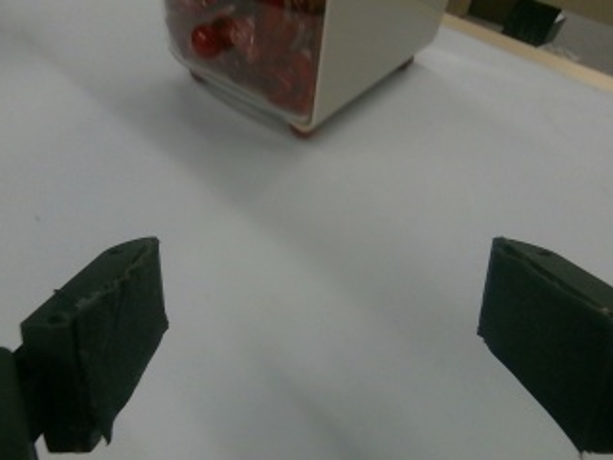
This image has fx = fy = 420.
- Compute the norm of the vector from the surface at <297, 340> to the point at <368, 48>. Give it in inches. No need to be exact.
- Around 7 inches.
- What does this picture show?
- Two dark gripper fingers are held over a plain white surface, with a pale container that has a clear front and shiny red things inside near the top of the view.
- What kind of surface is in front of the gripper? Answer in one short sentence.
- It is a smooth, plain white surface, like a tabletop.
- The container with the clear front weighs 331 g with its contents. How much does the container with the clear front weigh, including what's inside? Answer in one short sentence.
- It weighs 331 g with its contents.
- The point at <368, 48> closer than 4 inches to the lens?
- No.
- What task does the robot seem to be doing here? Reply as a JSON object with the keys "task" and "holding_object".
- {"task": "unclear, possibly approaching the container with red items", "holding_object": false}
